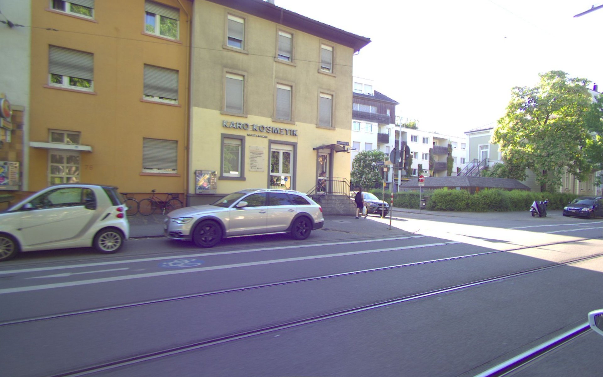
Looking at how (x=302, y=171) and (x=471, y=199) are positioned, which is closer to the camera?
(x=302, y=171)

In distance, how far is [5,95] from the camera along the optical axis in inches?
443

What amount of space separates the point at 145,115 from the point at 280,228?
8.72 m

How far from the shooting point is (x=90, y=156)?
12577mm

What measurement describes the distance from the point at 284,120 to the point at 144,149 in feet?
22.2

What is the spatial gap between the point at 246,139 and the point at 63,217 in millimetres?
9292

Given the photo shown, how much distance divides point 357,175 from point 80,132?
100 ft

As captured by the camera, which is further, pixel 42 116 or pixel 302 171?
pixel 302 171

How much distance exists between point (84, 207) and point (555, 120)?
125 feet

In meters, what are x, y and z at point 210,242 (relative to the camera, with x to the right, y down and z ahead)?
(-2.48, 1.33, 8.22)

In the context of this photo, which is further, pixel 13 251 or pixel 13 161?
pixel 13 161

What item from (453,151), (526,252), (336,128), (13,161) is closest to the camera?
(526,252)

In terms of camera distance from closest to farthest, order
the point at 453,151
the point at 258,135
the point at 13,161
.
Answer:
the point at 13,161 → the point at 258,135 → the point at 453,151

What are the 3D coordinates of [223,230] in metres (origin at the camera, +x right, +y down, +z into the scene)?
(-2.16, 1.03, 8.35)

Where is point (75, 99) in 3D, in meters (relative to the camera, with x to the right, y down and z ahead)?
(-9.04, -3.48, 12.25)

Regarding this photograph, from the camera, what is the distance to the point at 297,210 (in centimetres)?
952

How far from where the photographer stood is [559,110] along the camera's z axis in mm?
30997

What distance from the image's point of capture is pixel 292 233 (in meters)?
9.66

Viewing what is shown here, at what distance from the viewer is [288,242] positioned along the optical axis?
8955mm

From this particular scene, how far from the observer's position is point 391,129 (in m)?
49.4

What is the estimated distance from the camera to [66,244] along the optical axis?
7.16m

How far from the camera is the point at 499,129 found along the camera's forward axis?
33.9m

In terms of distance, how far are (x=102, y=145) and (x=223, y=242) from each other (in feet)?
26.9
